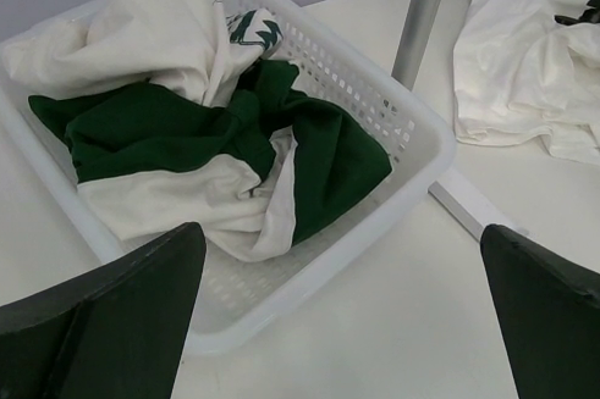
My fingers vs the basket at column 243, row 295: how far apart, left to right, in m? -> 0.090 left
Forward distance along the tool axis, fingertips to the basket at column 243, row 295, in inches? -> 4.0
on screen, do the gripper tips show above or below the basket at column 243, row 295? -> above
